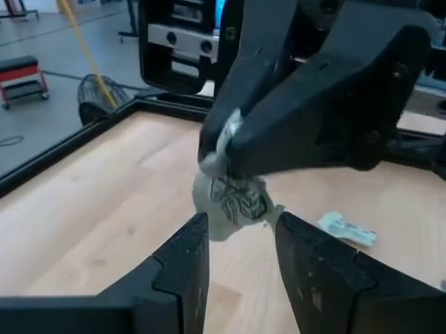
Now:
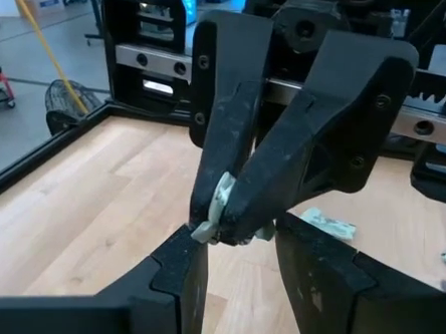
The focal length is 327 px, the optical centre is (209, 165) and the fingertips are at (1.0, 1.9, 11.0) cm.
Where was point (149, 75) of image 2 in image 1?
[177, 57]
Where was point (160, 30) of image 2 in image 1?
[191, 13]
